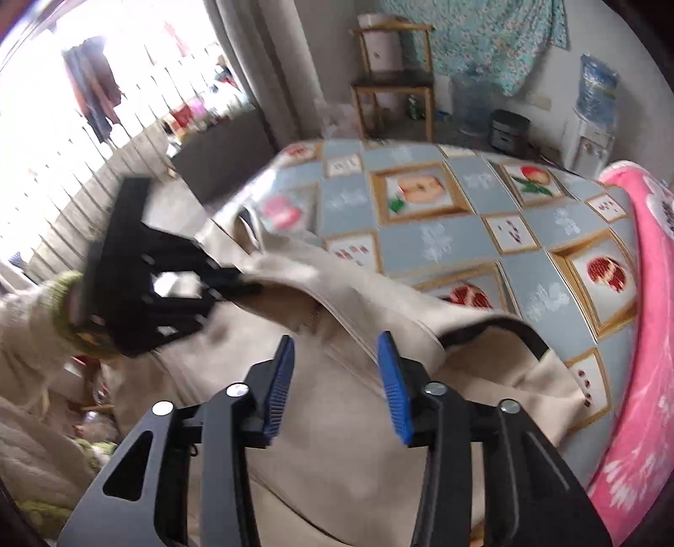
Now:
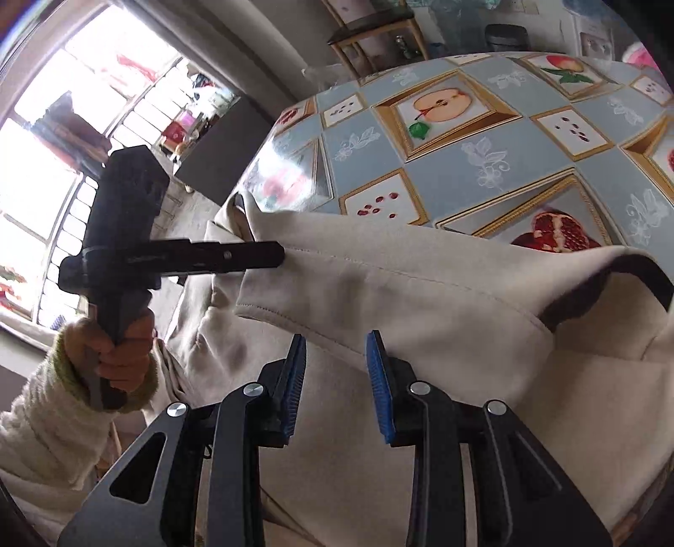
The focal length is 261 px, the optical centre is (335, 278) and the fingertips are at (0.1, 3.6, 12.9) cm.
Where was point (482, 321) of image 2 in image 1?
[401, 334]
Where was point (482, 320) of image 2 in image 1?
[401, 334]
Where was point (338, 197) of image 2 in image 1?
[323, 237]
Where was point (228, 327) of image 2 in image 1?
[216, 312]
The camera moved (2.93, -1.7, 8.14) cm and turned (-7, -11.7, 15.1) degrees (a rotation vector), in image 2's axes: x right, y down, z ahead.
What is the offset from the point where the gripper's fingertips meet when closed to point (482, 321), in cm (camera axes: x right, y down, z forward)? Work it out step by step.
Same point in image 1: (401, 334)
Lens distortion: too large to triangulate
Estimated depth ≈ 11.2 cm
Right of the camera ≈ 7.2 cm
Down from the camera ≈ 2.1 cm
From the fingertips = (right, down, depth) - fingertips = (7.2, 2.1, 11.2) - (0.1, 3.6, 12.9) = (7.1, -1.5, -1.7) cm
Between the fingers? no
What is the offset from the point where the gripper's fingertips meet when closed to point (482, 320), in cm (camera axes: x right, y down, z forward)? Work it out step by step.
Same point in image 1: (401, 334)
Lens distortion: too large to triangulate
Estimated depth ≈ 11.3 cm
Right of the camera ≈ 7.2 cm
Down from the camera ≈ 2.1 cm
From the fingertips = (right, down, depth) - fingertips = (7.2, 2.1, 11.3) - (0.1, 3.6, 12.9) = (7.1, -1.5, -1.6) cm
Between the fingers? no
